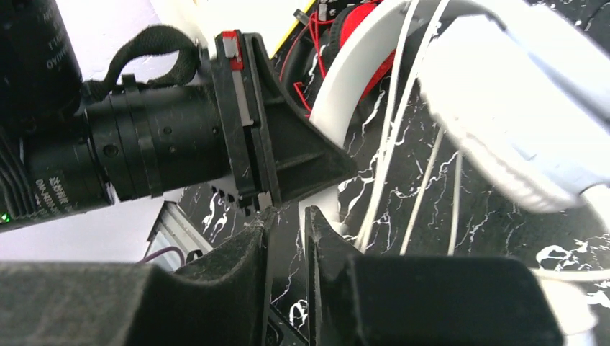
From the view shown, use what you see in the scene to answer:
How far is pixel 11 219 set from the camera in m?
0.13

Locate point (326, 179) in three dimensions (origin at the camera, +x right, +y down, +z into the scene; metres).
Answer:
(0.014, 0.002, 0.212)

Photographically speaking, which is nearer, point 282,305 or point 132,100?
point 132,100

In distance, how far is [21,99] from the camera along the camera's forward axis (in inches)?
4.21

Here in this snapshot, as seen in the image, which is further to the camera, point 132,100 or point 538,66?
point 132,100

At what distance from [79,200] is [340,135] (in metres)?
0.16

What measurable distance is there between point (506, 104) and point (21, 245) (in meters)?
0.70

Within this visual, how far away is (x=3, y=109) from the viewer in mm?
106

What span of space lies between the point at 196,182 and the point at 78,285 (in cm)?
14.7

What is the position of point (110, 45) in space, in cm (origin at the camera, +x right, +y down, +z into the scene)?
(-31.7, -21.2, 50.2)

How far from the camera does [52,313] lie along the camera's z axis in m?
0.03

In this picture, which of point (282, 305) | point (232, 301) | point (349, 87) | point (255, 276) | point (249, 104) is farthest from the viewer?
point (282, 305)

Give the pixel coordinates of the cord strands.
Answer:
[389, 159]

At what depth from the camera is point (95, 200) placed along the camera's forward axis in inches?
5.72

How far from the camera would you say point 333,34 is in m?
0.36

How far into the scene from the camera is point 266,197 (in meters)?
0.17

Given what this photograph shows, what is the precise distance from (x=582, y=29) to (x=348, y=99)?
241mm

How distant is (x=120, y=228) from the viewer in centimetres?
61.7
